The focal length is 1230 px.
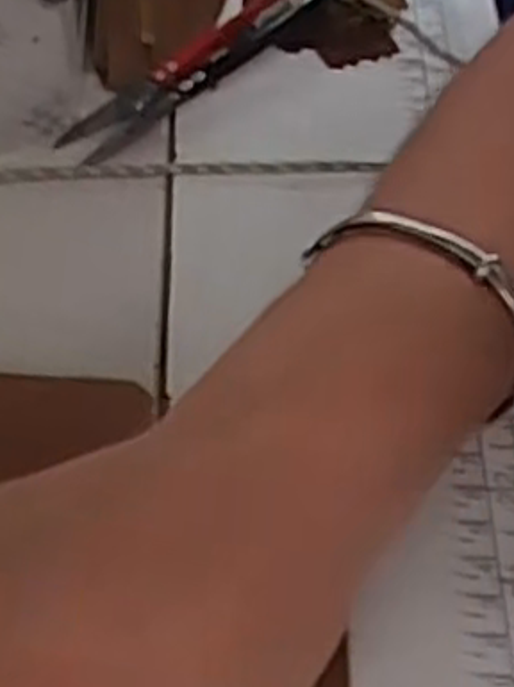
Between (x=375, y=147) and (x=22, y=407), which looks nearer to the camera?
(x=22, y=407)

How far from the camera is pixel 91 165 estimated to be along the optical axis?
0.372 meters

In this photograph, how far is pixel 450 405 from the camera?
25.9 centimetres

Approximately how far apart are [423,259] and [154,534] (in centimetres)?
9.1

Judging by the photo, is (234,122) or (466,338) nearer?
(466,338)

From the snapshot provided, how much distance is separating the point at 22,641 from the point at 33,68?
0.206 meters

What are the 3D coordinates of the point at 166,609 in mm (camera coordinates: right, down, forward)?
(-16, 47, 215)

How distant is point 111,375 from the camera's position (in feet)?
1.073

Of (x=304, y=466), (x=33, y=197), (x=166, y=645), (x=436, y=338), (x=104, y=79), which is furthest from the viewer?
(x=104, y=79)

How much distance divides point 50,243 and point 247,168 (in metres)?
0.065

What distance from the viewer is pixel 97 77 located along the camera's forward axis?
0.402 metres

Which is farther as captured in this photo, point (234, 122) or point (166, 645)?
point (234, 122)

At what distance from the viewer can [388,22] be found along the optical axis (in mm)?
413

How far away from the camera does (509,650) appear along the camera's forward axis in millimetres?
276

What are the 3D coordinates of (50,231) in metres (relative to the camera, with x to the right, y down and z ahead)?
(-0.059, -0.032, 0.355)

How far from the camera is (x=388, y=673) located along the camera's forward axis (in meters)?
0.271

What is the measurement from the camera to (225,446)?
23.8 centimetres

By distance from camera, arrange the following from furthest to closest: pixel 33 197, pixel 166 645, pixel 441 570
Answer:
1. pixel 33 197
2. pixel 441 570
3. pixel 166 645

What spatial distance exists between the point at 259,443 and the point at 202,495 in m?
0.015

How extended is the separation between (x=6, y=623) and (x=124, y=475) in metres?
0.042

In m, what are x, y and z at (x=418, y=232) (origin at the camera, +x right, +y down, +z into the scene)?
(0.037, -0.025, 0.279)

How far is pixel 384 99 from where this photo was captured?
402 mm

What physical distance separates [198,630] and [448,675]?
0.265 feet
